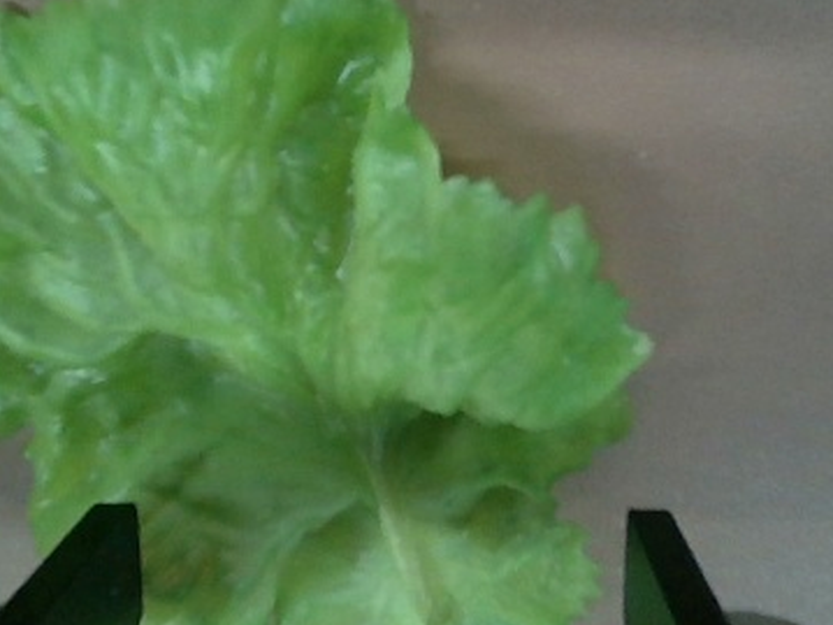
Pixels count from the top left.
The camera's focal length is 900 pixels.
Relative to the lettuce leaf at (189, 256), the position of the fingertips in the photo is lower.
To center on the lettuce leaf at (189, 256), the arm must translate left.
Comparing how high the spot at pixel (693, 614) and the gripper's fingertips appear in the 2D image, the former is lower.
